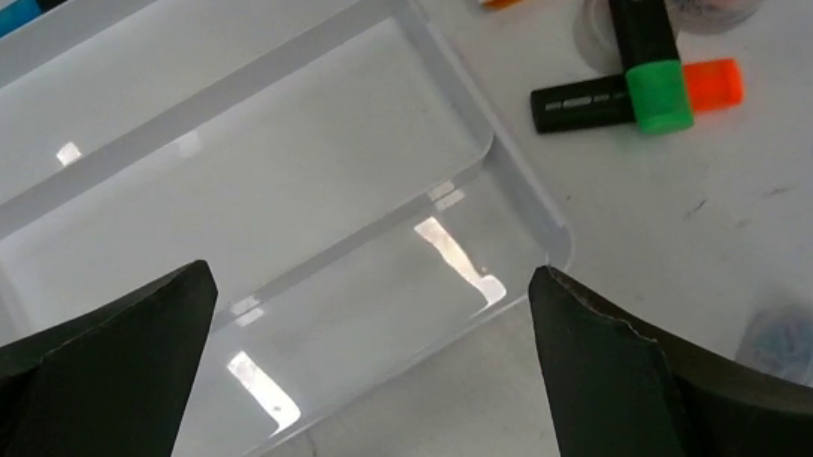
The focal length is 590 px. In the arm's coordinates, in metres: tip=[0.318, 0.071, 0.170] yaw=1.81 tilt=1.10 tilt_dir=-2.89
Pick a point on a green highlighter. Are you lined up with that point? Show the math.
Green highlighter: at (638, 11)
Where the gripper would land if lowered straight down: (388, 309)
Offset right in the picture ≈ 0.124 m
Offset up in the picture ≈ 0.145 m
Picture right, in the arm's axes = (cos(yaw), sin(yaw)) = (cos(1.81), sin(1.81)) = (-0.237, 0.972)
Picture up, in the arm's axes = (-sin(yaw), cos(yaw)) = (-0.972, -0.237)
Move = offset right × picture right + offset up × picture up = 0.124 × (-0.237, 0.972) + 0.145 × (-0.972, -0.237) = (-0.170, 0.086) m
Target = tip + move = (0.318, 0.071) + (-0.170, 0.086) = (0.148, 0.157) m
Length of the move = √((-0.170)² + 0.086²) = 0.191 m
Lined up (within 0.02 m)? 0.191 ≥ 0.02, so no
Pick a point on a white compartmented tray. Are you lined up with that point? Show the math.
White compartmented tray: at (247, 105)
Where the gripper would land if lowered straight down: (388, 309)
Offset right in the picture ≈ -0.078 m
Offset up in the picture ≈ 0.110 m
Picture right, in the arm's axes = (cos(yaw), sin(yaw)) = (cos(1.81), sin(1.81)) = (-0.237, 0.972)
Picture up, in the arm's axes = (-sin(yaw), cos(yaw)) = (-0.972, -0.237)
Move = offset right × picture right + offset up × picture up = -0.078 × (-0.237, 0.972) + 0.110 × (-0.972, -0.237) = (-0.088, -0.102) m
Target = tip + move = (0.318, 0.071) + (-0.088, -0.102) = (0.230, -0.031) m
Length of the move = √((-0.088)² + (-0.102)²) = 0.135 m
Lined up (within 0.02 m)? 0.135 ≥ 0.02, so no
